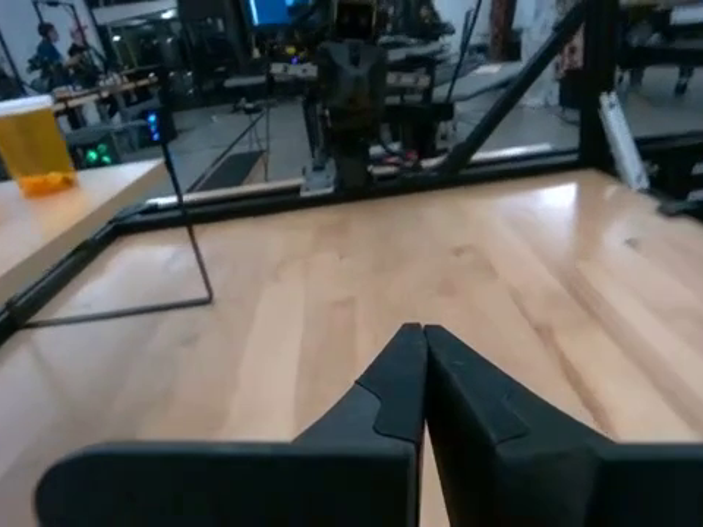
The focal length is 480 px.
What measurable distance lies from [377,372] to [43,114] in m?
0.37

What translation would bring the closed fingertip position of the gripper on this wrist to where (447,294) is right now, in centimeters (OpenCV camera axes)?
(7.2, 0.9, 32.1)

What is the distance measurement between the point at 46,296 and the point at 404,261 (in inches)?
16.05

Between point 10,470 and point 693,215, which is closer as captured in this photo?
point 10,470

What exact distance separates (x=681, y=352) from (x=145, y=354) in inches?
16.45

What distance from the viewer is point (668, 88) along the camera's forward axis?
488.7 centimetres

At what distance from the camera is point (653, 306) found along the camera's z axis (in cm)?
36.4

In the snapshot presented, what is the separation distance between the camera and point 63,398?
14.84 inches

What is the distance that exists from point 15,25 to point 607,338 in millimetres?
5552

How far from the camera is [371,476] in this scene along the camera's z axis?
0.03m

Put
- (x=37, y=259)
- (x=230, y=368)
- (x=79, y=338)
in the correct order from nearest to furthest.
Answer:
1. (x=37, y=259)
2. (x=230, y=368)
3. (x=79, y=338)

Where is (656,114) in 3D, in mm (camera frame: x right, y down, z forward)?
(2689, -1311, 4029)

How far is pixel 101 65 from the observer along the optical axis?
4.61 metres

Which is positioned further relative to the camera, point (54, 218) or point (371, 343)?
point (371, 343)

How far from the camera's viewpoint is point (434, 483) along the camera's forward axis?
0.25 metres

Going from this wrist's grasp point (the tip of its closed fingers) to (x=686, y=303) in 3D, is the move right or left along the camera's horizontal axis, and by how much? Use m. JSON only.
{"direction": "right", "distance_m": 0.249}

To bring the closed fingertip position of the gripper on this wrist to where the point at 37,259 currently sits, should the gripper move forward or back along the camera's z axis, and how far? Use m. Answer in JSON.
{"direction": "forward", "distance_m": 0.139}

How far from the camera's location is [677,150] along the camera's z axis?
0.68 meters

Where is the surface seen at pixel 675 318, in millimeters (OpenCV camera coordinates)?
(247, 42, 346)

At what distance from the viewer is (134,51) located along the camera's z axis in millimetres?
4625

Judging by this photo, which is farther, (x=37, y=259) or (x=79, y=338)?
(x=79, y=338)

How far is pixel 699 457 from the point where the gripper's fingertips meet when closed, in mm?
77

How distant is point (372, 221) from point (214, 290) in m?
0.22

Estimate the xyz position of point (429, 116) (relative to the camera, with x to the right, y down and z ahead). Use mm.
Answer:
(184, -344, 1105)

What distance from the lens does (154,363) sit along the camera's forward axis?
401mm

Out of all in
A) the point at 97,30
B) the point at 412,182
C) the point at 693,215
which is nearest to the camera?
the point at 693,215

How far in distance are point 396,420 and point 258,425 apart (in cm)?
27.5
